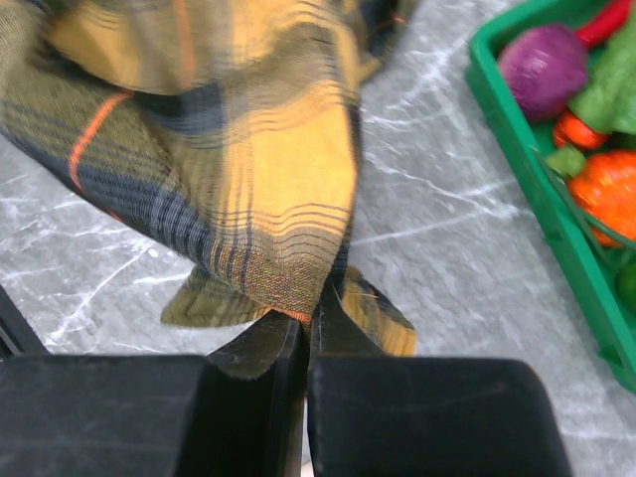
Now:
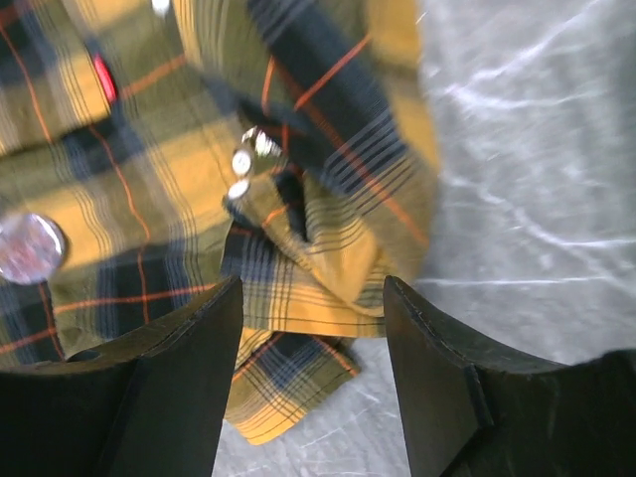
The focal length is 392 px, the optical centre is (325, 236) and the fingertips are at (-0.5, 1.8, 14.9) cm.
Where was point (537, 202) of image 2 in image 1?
[436, 175]
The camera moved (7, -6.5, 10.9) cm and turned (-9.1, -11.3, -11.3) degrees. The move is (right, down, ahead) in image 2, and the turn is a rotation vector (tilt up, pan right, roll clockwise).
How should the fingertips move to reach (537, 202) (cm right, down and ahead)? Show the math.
Same point in image 1: (436, 175)
Lens distortion: small
Without the rotation = (436, 175) rotated by (9.1, 11.3, 11.3) degrees = (549, 136)
Parallax in y = 136 − 202 = -66 px
Pixels from centre = 136 − 236 = -100 px
Depth = (focal length × move down − pixels from centre × move ahead) ÷ parallax = (392 × (-6.5) − (-100) × 10.9) ÷ (-66) = (-2548 − (-1090)) ÷ (-66) = -1458 ÷ (-66) = 22.1 cm
Right of the camera = (x − centre x) × depth ÷ focal length = (537 − 325) × 22.1 ÷ 392 = 12.0 cm
Down from the camera = (y − centre y) × depth ÷ focal length = (202 − 236) × 22.1 ÷ 392 = -1.9 cm
From the fingertips = (right, down, depth) − fingertips = (12.0, -1.9, 22.1) − (-0.5, 1.8, 14.9) = (12.5, -3.7, 7.2) cm
Between the fingers? no
